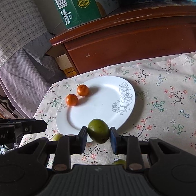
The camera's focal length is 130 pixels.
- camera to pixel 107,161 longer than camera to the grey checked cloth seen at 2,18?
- no
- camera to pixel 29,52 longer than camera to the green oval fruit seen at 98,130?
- yes
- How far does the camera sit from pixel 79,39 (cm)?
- 35.3cm
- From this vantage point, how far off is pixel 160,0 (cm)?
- 35.3cm
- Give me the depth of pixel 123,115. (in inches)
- 9.9in
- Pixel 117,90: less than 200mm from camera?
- no
